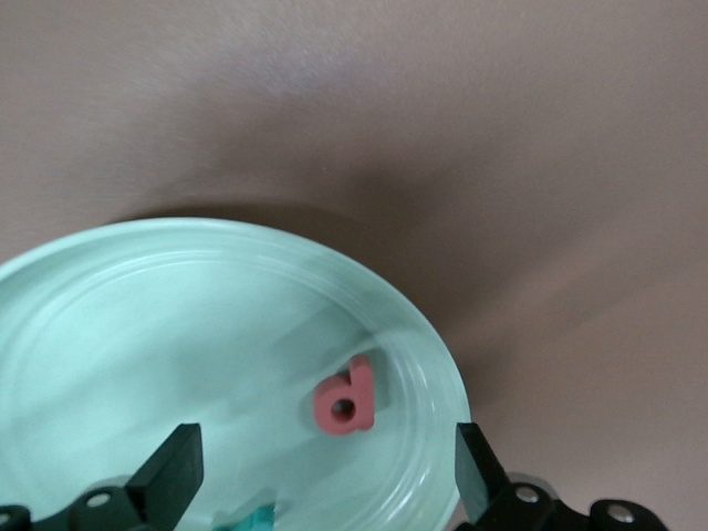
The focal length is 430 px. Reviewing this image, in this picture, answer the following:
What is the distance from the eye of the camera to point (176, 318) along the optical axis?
0.16m

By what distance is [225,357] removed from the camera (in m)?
0.17

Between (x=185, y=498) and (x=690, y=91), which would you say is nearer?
(x=185, y=498)

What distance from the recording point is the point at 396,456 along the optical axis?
18.5cm

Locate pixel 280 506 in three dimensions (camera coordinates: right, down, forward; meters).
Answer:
(-0.035, 0.107, 0.193)

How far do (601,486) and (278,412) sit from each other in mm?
174

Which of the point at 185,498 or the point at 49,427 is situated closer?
the point at 185,498

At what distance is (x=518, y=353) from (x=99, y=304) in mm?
167

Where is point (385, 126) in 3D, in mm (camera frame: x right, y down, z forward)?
(10, -50, 148)

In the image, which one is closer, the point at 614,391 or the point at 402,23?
the point at 402,23

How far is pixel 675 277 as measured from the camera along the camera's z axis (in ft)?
0.60

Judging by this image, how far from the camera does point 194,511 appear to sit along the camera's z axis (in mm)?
188

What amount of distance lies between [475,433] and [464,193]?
84 mm

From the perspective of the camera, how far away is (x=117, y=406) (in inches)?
6.54

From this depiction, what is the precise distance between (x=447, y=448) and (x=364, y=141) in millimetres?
123

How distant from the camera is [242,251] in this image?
14.3cm

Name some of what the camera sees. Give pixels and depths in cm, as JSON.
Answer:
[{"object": "green plate", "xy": [145, 331], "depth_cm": 15.8}]

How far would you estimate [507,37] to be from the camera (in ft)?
0.47
